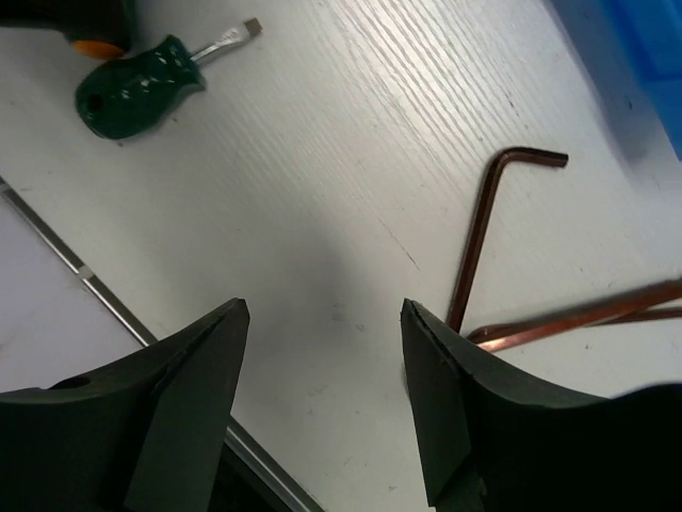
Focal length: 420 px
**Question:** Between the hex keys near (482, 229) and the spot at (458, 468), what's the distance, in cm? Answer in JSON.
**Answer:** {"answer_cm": 16.9}

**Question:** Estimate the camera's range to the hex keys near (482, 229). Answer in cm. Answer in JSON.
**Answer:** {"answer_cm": 22.9}

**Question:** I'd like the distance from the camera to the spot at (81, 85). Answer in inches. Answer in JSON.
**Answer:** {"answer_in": 7.5}

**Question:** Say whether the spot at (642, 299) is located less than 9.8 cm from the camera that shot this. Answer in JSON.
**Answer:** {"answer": false}

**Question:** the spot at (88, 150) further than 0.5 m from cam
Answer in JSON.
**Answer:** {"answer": false}

